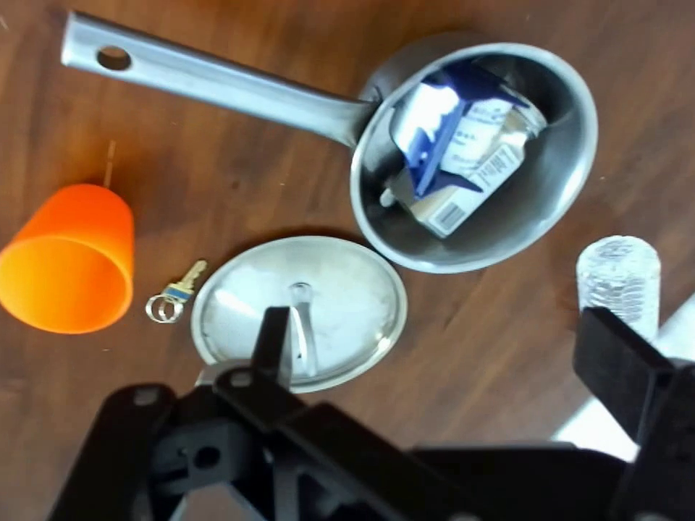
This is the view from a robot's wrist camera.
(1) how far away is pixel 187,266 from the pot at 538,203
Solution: 10.6 inches
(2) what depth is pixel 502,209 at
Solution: 15.1 inches
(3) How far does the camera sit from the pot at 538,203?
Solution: 14.4 inches
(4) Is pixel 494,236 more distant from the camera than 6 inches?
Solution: yes
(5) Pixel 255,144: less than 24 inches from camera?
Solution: yes
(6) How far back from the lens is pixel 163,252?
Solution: 16.2 inches
